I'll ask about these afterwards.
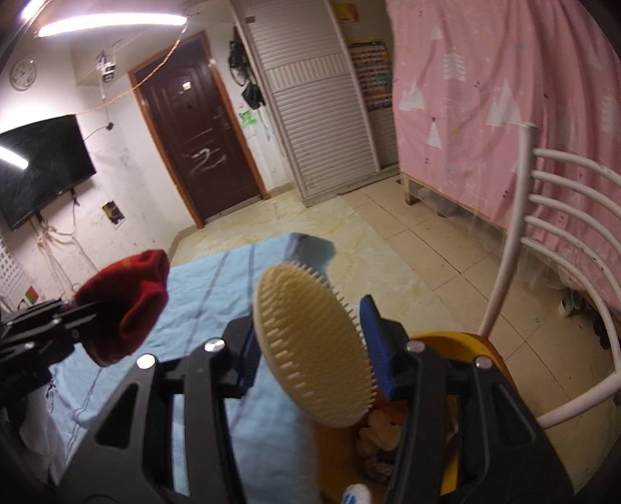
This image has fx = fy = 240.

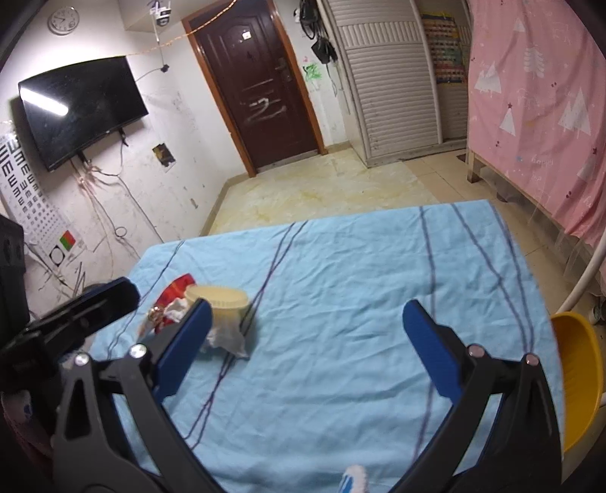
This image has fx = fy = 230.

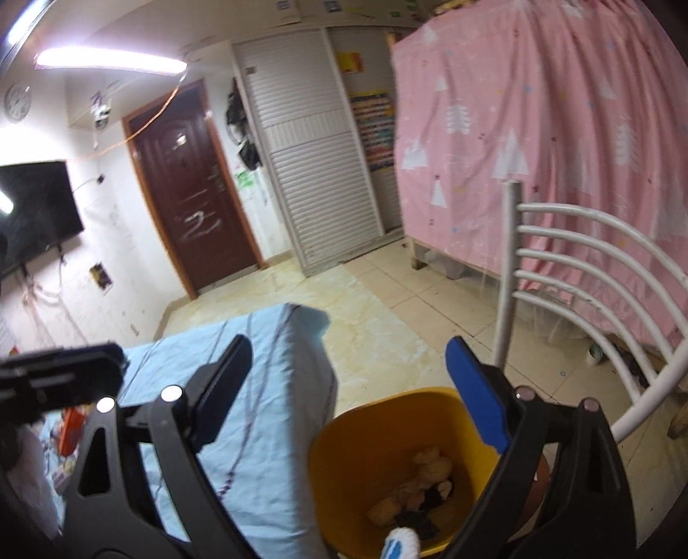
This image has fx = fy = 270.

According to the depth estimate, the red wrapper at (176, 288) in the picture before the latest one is 10 inches from the camera.
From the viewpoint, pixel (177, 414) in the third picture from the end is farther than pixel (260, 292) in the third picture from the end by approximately 2 inches.
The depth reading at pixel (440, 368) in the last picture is 42 inches.
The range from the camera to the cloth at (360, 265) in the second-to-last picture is 9 inches.
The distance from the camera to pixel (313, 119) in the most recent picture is 69 inches.
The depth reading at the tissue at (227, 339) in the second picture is 7 inches.
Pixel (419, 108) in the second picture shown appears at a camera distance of 62 inches.
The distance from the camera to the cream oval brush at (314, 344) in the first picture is 3 inches.
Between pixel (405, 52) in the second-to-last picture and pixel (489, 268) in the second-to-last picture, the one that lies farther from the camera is pixel (405, 52) in the second-to-last picture.
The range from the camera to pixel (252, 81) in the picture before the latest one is 76 inches.
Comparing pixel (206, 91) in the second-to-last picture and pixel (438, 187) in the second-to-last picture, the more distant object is pixel (206, 91) in the second-to-last picture.
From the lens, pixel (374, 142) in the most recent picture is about 80 inches away.
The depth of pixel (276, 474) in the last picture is 6 inches.
